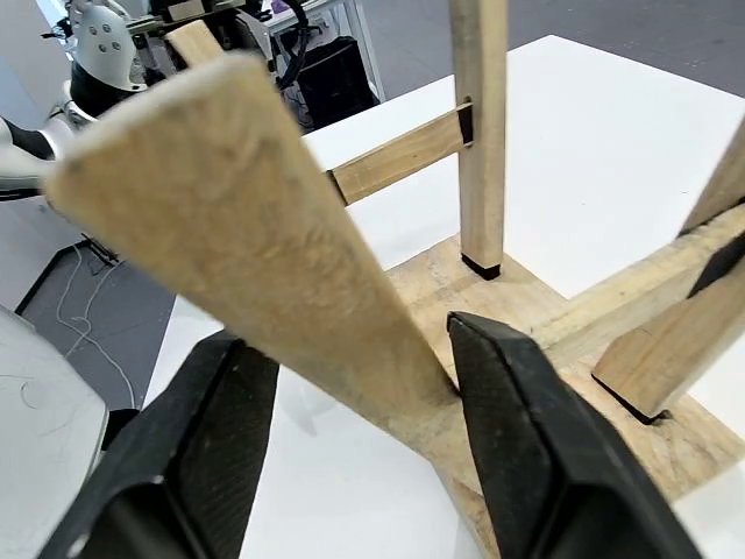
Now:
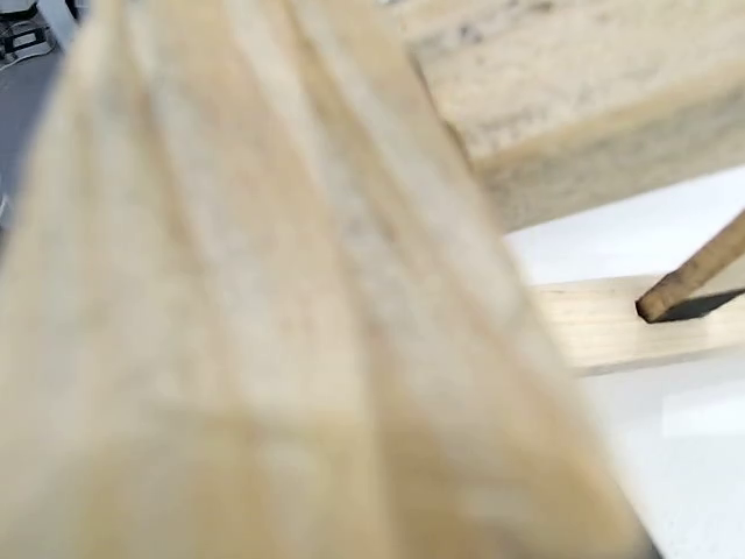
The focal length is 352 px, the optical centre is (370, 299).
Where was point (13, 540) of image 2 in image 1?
out of view
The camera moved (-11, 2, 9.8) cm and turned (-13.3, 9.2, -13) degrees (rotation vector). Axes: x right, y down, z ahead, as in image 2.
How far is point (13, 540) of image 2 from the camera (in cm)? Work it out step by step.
Same point in image 1: out of view, so can't triangulate
Depth by eye: about 9.1 cm
